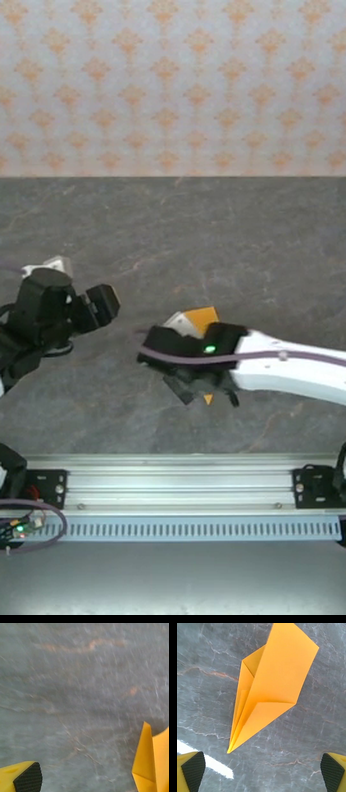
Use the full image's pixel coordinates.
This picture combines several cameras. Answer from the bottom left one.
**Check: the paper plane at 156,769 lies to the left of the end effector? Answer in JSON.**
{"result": false}

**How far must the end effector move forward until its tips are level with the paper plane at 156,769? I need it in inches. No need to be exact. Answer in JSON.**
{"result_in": 6}

